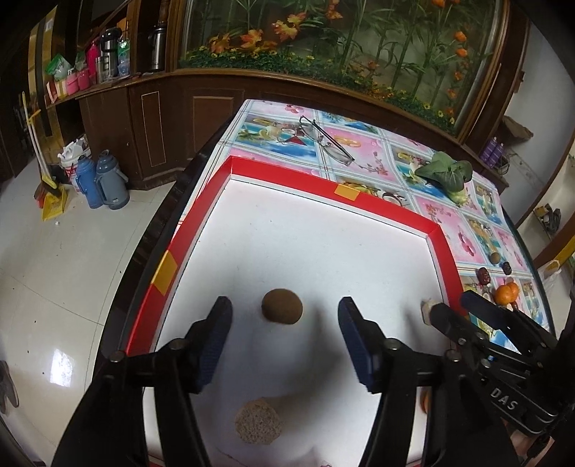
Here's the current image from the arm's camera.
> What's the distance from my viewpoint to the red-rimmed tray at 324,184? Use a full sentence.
The z-distance from the camera to the red-rimmed tray at 324,184 is 20.5 cm.
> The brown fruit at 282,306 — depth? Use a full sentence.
Relative to the camera, the brown fruit at 282,306 sits at a depth of 14.0 cm.
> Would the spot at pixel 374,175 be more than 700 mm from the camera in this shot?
Nope.
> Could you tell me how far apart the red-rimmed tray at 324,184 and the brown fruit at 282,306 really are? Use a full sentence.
The real-world distance between the red-rimmed tray at 324,184 and the brown fruit at 282,306 is approximately 12.4 cm.
